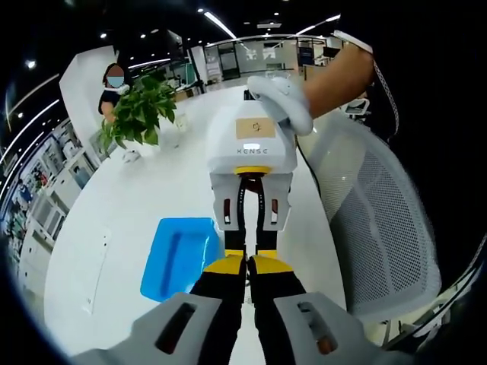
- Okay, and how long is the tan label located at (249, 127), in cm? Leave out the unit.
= 2.4
